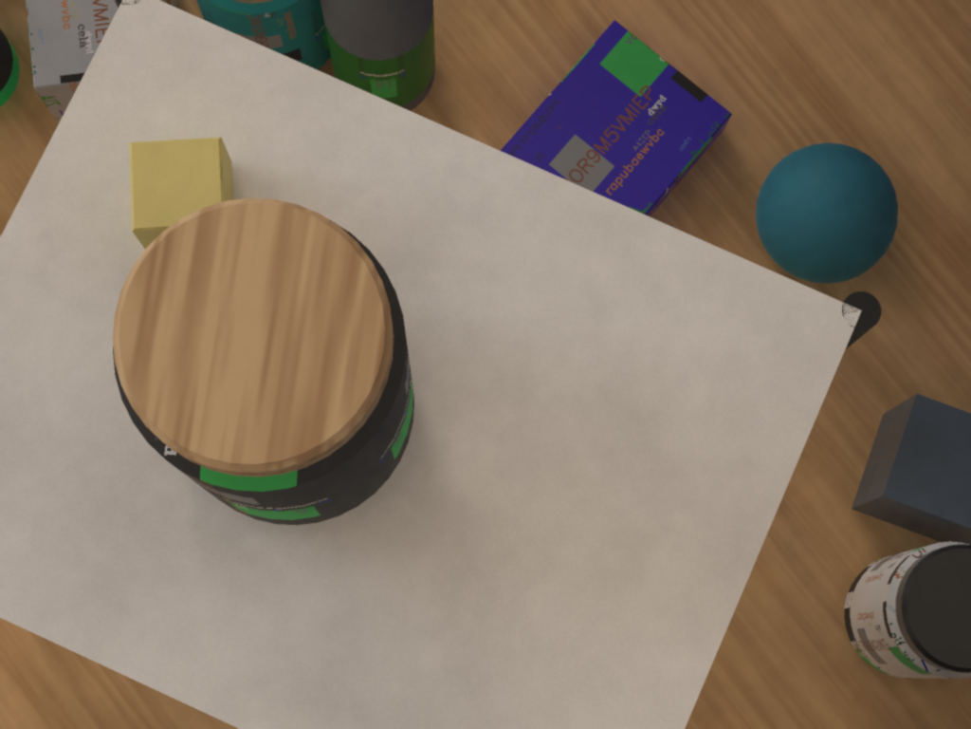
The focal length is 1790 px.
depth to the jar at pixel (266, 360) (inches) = 19.1
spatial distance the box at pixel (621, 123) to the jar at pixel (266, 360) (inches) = 18.6
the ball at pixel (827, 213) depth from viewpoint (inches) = 34.4
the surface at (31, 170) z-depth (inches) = 37.0
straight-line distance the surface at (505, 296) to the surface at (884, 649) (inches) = 12.6
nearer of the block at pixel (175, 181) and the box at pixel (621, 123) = block
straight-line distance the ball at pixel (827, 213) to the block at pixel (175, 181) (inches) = 15.0
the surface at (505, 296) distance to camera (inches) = 24.9
